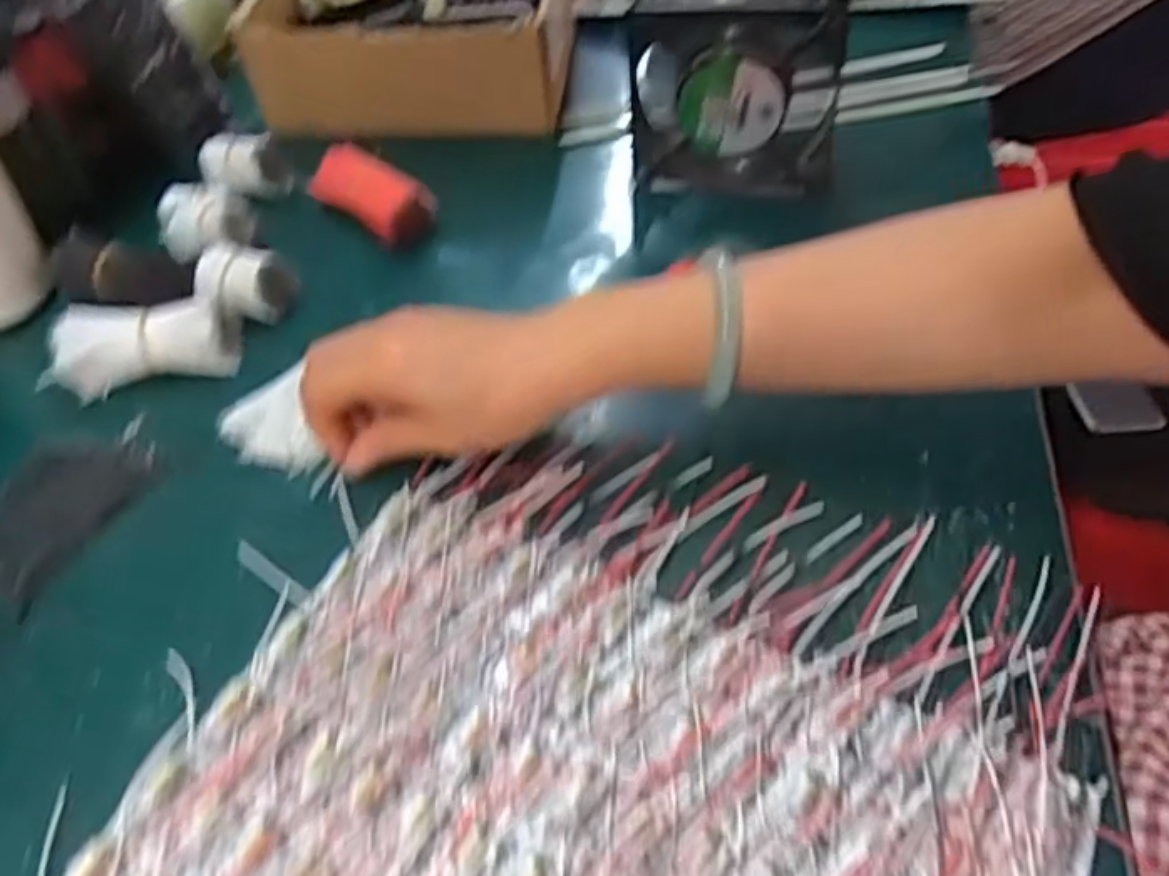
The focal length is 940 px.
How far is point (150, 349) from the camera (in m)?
0.485
